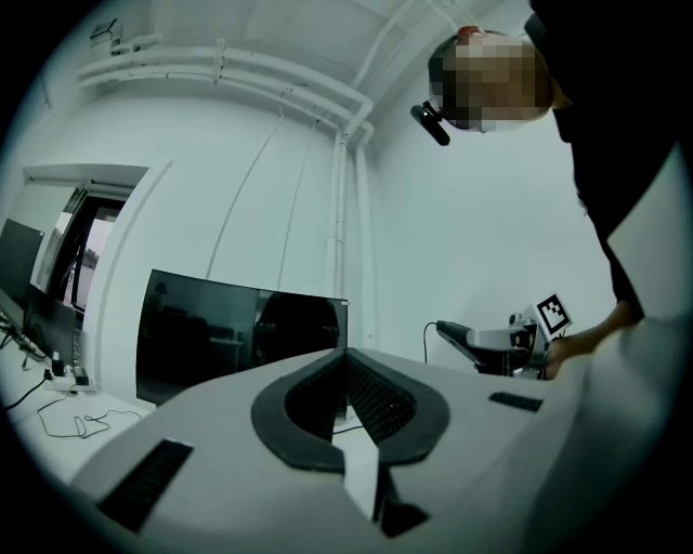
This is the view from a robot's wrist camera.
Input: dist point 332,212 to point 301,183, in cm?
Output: Roughly 31.2 centimetres
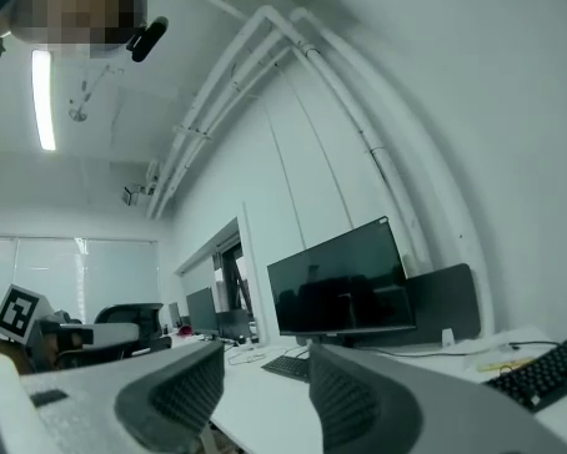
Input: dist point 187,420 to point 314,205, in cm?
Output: Roughly 107.6 centimetres
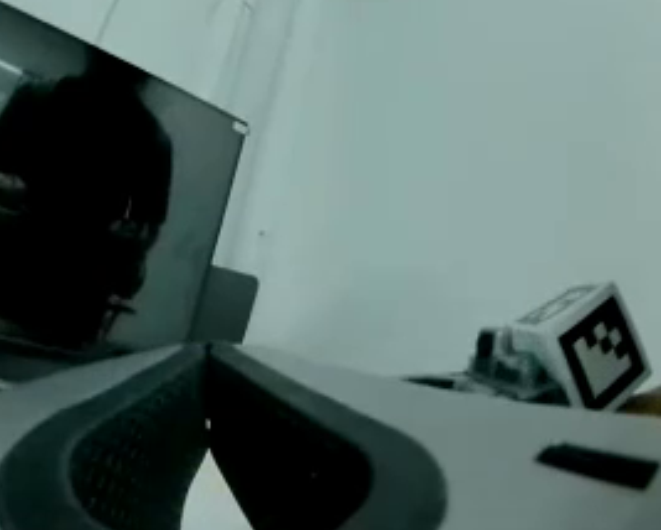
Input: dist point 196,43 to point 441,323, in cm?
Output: Roughly 79.5 centimetres
